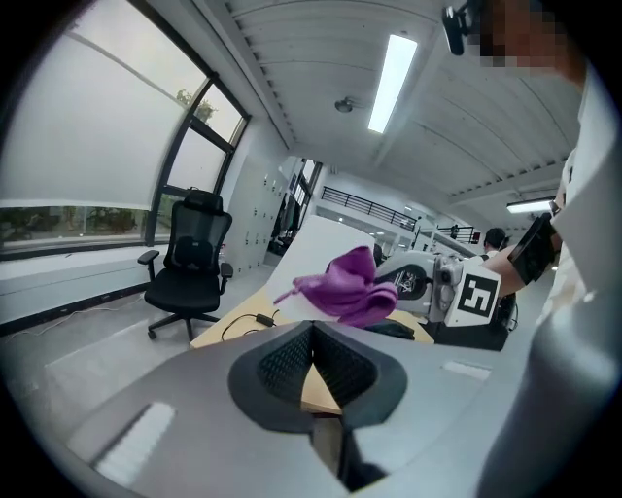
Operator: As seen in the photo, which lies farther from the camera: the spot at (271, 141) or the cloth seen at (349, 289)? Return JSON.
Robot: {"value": "spot at (271, 141)"}
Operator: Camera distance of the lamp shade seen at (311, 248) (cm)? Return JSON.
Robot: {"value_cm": 25.5}
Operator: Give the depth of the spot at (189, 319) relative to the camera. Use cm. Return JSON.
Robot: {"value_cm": 90.7}
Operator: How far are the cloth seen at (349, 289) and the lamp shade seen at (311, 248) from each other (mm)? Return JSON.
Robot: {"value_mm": 98}
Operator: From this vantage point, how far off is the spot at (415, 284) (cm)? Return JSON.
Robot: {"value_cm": 21.2}
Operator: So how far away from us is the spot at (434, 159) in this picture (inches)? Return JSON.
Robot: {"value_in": 69.8}
